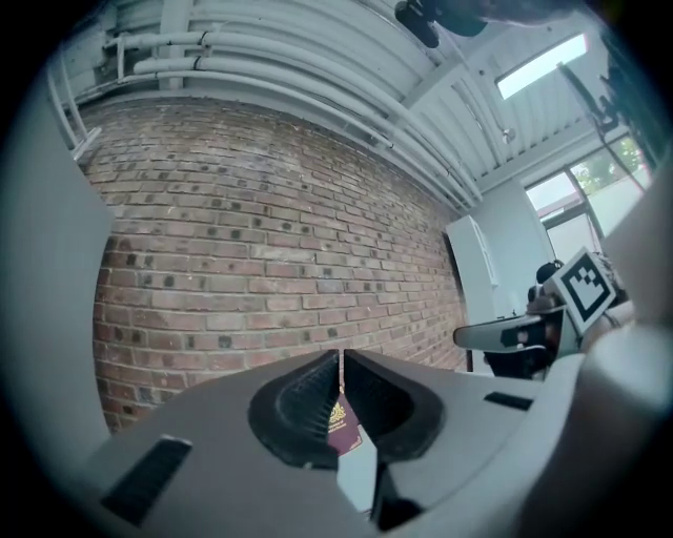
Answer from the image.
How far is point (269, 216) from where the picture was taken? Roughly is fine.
I'd estimate 58 cm.
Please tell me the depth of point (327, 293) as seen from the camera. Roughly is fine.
About 61 cm from the camera.
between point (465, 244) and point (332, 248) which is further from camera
Point (465, 244) is more distant.
